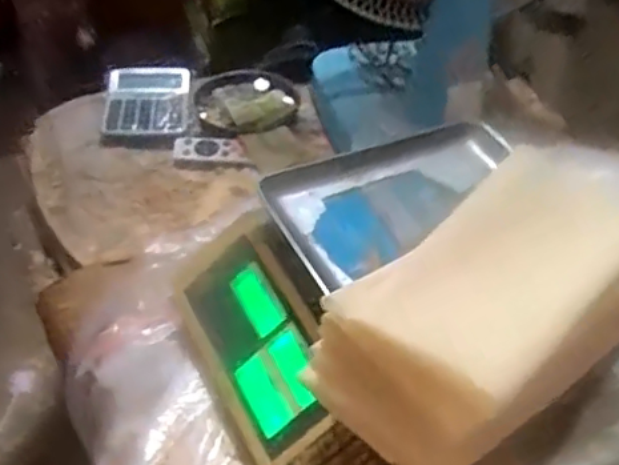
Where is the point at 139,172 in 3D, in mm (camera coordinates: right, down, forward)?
(-196, -69, 862)

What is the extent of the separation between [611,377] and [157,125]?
589 mm

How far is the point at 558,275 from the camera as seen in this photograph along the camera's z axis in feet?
1.613

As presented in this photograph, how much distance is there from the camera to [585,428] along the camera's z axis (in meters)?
0.485

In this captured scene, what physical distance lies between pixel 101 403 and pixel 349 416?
0.262 m

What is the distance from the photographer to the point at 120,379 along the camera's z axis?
630mm

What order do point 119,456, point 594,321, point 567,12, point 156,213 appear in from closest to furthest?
point 594,321 → point 119,456 → point 156,213 → point 567,12

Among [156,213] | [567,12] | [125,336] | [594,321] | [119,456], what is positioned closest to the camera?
[594,321]

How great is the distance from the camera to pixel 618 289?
510 mm

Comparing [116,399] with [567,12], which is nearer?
[116,399]

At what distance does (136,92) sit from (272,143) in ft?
0.654

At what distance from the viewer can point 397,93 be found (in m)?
0.917

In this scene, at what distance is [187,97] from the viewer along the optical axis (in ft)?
3.094

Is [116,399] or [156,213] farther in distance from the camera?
[156,213]

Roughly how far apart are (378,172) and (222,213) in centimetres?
19.5

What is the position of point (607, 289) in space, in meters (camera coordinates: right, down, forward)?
(0.194, 0.038, 0.499)

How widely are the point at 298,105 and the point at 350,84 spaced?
0.228 ft

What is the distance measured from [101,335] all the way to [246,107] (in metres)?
0.395

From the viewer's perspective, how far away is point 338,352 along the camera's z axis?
45.9 cm

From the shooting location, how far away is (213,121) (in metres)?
0.930

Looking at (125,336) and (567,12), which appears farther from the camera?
(567,12)

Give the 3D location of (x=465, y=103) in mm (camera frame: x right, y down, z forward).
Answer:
(170, -141, 846)

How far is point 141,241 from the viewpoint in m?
0.745
